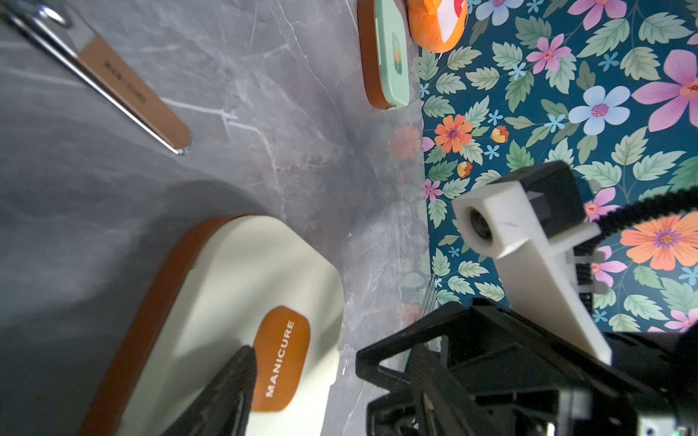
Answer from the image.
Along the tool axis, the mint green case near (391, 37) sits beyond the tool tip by 25.1 centimetres.
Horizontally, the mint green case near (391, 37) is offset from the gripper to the right.
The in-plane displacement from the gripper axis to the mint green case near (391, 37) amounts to 5.8 centimetres to the right and 13.4 centimetres up.
